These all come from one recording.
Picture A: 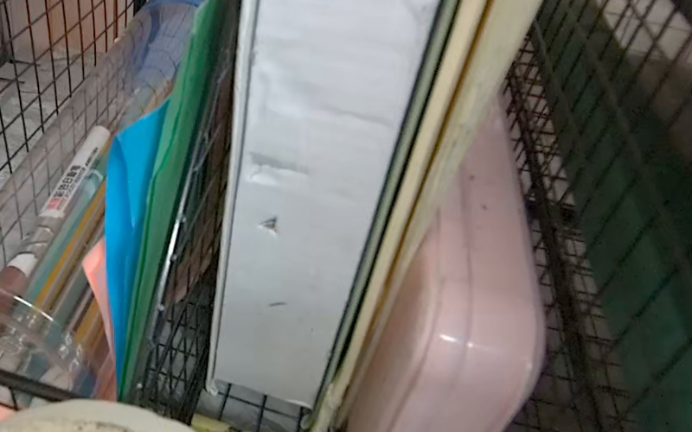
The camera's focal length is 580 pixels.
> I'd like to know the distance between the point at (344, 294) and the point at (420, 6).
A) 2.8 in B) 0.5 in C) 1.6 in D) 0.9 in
A) 2.8 in
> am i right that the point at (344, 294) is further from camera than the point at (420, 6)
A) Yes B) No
A) Yes
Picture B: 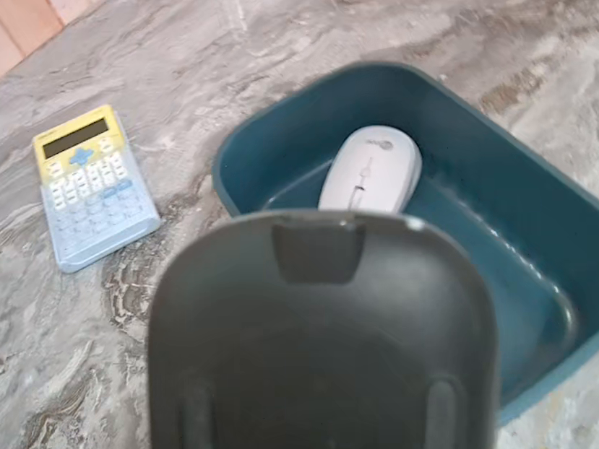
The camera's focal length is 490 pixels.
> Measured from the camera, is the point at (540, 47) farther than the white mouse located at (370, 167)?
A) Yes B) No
A) Yes
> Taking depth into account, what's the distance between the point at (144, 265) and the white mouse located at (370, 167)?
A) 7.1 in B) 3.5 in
A) 7.1 in
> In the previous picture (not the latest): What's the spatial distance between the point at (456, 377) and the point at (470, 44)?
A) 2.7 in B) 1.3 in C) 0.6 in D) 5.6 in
A) 2.7 in
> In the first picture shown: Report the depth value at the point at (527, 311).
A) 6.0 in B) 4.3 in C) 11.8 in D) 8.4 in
A) 6.0 in
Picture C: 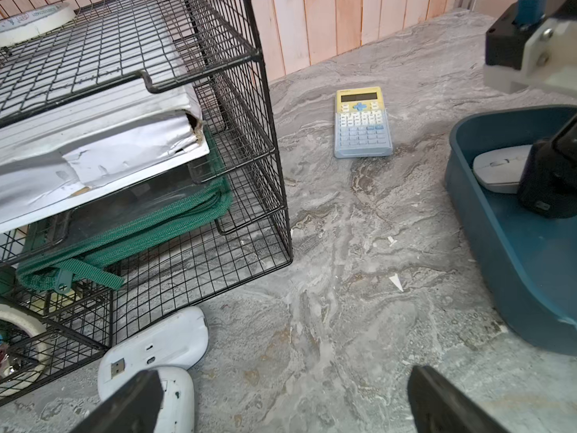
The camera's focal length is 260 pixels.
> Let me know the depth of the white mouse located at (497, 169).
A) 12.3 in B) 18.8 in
A) 12.3 in
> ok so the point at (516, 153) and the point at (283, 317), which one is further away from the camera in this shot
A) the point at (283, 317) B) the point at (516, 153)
B) the point at (516, 153)
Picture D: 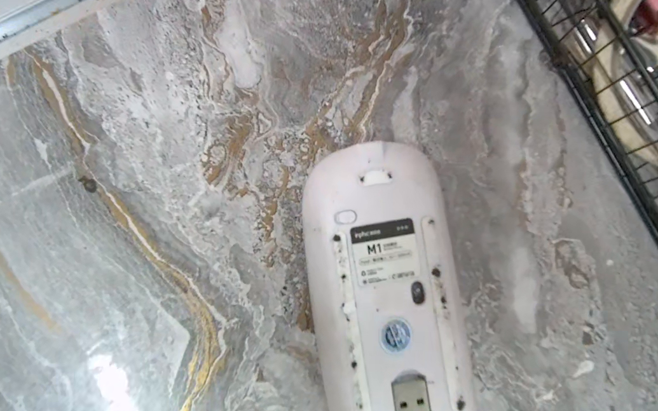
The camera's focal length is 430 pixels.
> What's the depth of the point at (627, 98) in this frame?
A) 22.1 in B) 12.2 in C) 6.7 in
C) 6.7 in
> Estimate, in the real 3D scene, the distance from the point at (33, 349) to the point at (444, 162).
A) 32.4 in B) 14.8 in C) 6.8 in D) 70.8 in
C) 6.8 in
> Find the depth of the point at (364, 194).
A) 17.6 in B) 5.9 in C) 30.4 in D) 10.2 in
B) 5.9 in
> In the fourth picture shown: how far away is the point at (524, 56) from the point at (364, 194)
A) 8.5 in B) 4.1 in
B) 4.1 in
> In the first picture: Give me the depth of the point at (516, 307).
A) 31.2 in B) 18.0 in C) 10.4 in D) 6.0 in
D) 6.0 in
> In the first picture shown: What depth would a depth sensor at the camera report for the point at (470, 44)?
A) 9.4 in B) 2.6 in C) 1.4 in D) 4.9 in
D) 4.9 in
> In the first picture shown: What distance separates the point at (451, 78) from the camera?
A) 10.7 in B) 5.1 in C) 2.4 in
B) 5.1 in
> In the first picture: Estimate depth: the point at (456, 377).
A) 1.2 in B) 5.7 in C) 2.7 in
B) 5.7 in
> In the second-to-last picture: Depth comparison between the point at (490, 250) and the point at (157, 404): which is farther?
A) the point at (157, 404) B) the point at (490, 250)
B) the point at (490, 250)
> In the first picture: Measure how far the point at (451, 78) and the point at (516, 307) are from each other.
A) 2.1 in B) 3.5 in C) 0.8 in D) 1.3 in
A) 2.1 in
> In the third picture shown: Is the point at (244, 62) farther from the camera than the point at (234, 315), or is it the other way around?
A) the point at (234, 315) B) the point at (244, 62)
A) the point at (234, 315)
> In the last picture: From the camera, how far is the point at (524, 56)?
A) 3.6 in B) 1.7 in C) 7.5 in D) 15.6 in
C) 7.5 in
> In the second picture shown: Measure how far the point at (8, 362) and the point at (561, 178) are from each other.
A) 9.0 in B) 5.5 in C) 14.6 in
C) 14.6 in
